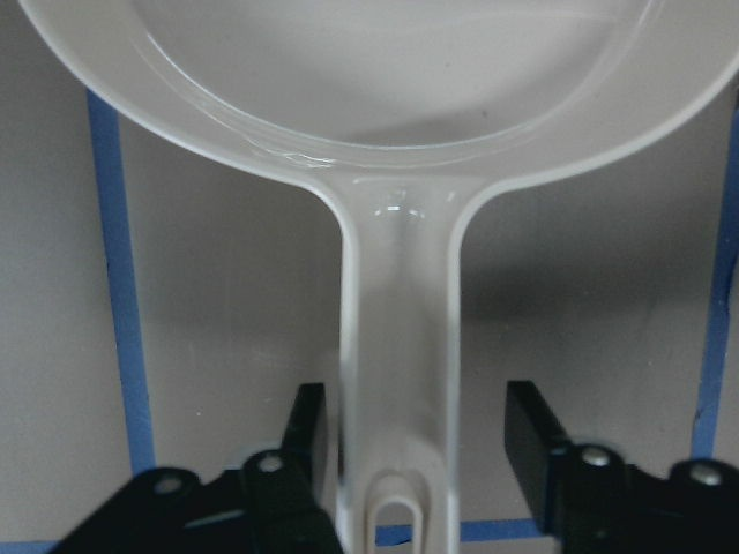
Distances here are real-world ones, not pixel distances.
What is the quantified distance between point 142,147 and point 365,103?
84mm

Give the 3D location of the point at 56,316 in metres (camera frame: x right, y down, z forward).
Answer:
(-0.126, 0.016, 0.209)

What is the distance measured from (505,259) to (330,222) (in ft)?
0.230

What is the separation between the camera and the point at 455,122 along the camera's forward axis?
0.650ft

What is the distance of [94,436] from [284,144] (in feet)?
0.468

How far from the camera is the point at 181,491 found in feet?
0.333

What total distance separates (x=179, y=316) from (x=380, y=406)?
0.094 metres

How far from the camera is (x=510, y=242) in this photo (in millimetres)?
213

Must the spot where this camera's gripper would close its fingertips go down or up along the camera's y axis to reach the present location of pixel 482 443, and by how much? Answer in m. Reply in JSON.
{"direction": "down", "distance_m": 0.032}

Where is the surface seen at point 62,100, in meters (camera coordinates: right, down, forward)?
(-0.114, -0.063, 0.194)

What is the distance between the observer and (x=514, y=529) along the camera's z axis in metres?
0.237

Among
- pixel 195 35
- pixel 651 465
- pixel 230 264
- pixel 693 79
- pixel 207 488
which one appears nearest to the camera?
pixel 207 488

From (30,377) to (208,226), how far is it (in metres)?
0.095

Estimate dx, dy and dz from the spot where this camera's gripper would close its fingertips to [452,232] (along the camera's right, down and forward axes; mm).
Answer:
(10, -52, 2)

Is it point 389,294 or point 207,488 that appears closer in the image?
point 207,488

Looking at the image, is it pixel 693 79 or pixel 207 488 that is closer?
pixel 207 488

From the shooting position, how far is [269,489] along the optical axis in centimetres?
9.9

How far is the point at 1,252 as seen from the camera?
0.203m

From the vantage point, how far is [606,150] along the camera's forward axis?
0.168m

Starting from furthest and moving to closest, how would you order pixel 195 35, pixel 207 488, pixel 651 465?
pixel 651 465
pixel 195 35
pixel 207 488

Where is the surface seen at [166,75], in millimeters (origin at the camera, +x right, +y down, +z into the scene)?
(-73, -69, 185)

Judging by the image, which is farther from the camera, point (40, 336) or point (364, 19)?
point (40, 336)

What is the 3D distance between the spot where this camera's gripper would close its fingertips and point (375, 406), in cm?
1.4

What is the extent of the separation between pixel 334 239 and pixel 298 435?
10.1 centimetres

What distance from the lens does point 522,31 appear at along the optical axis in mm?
193

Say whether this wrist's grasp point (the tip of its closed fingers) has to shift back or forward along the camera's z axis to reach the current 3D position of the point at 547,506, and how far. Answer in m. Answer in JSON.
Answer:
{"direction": "back", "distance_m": 0.038}

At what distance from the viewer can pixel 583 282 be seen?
21.7 centimetres
